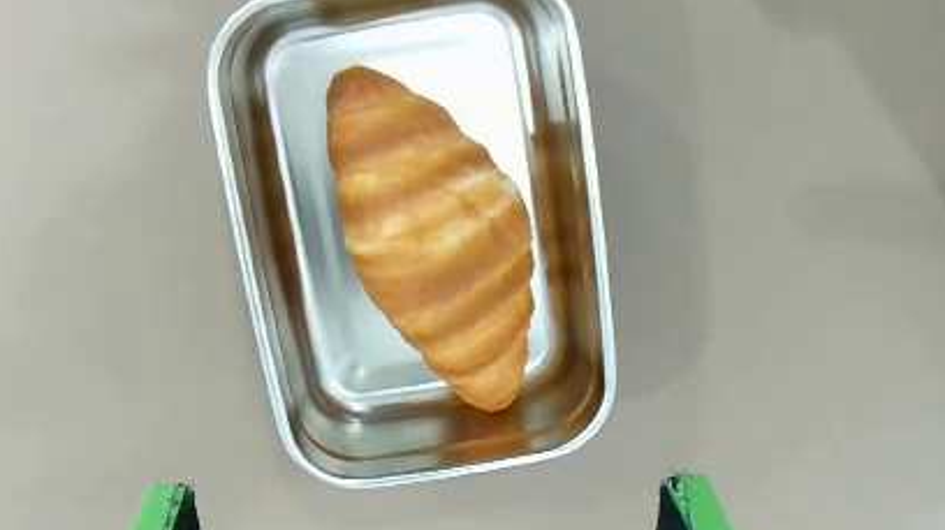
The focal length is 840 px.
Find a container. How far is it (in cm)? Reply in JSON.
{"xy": [471, 33], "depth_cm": 32.0}
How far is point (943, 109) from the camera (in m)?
0.330
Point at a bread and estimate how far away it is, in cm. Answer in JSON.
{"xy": [434, 218], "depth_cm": 29.7}
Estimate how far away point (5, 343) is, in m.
0.354
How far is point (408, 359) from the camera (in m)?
0.356
